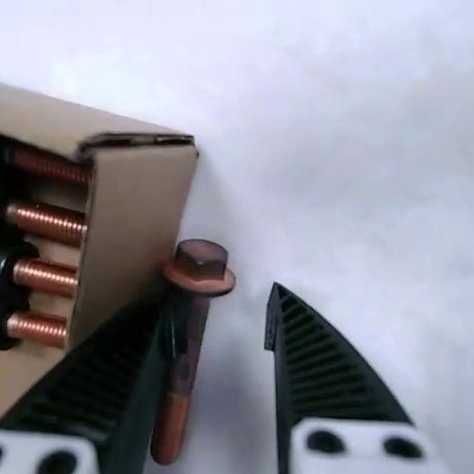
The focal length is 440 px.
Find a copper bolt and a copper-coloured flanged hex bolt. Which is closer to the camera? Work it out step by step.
Copper bolt: at (55, 222), depth ≈ 13.6 cm
Copper-coloured flanged hex bolt: at (198, 271), depth ≈ 11.4 cm
Compare the depths: 11.4 < 13.6
Closer to the camera: copper-coloured flanged hex bolt
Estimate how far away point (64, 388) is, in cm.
9.1
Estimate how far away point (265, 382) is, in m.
0.138
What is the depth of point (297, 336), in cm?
10.7
